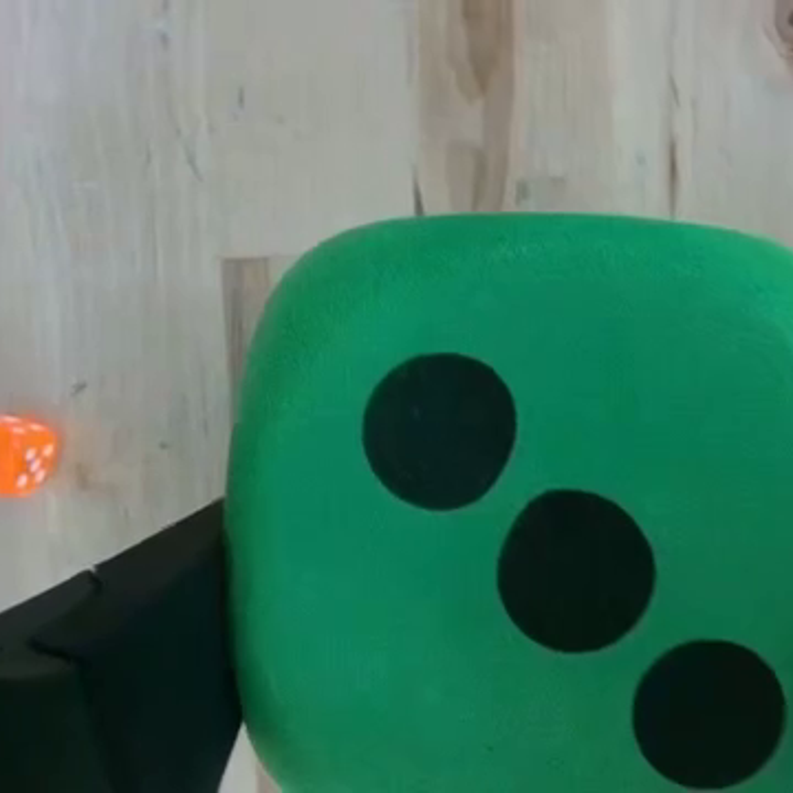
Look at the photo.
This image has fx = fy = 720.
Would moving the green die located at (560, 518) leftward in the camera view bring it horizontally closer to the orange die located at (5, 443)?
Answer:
yes
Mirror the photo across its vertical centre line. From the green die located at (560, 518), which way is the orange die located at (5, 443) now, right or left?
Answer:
right
